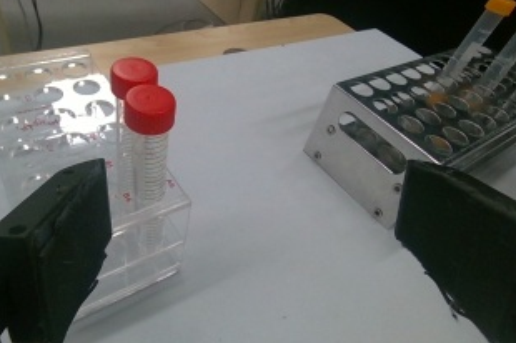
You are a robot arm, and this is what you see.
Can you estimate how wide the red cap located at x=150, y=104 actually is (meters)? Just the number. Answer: 0.019
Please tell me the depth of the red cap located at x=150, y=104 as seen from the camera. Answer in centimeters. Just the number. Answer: 14.3
